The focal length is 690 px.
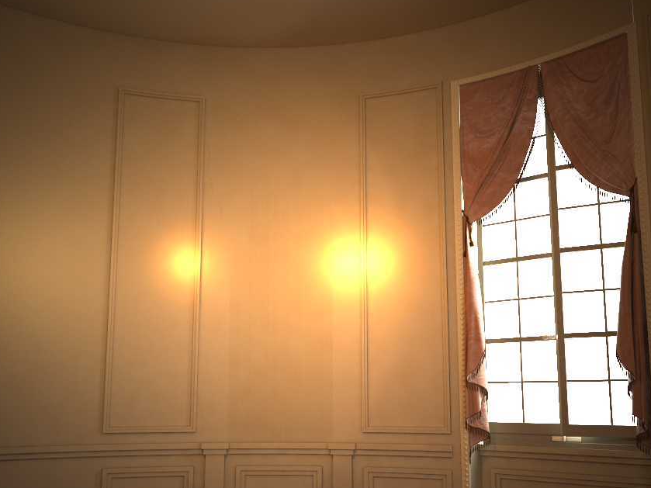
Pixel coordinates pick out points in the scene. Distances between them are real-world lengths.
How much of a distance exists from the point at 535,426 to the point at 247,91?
363cm

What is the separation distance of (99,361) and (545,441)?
342cm

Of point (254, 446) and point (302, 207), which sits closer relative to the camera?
point (254, 446)

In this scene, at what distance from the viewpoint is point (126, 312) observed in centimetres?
547

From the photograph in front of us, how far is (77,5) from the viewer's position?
5.52m

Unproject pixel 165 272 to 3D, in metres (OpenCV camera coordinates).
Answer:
(-1.30, 0.24, 5.62)

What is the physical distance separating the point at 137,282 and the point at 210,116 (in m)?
1.55

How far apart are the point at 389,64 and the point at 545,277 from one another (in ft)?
7.27

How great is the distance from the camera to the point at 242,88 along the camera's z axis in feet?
19.9

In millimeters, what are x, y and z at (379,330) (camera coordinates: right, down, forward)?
(428, 689, 5467)

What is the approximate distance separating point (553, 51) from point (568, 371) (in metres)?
2.36

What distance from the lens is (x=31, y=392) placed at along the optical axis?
507 centimetres

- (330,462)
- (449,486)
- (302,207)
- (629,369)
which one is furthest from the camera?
(302,207)

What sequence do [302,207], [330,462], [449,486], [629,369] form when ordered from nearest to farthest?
1. [629,369]
2. [449,486]
3. [330,462]
4. [302,207]

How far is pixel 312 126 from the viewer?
5966 mm

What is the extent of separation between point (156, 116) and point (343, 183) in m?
1.67

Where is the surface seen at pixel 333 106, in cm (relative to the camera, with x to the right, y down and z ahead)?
(7, -117, 598)

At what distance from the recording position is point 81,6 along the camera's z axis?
18.2 ft

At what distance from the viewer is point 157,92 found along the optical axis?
19.4 ft

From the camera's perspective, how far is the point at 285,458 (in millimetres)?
5373

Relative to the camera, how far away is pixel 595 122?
4.91 metres

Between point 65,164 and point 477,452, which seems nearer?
point 477,452

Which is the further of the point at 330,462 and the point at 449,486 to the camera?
the point at 330,462
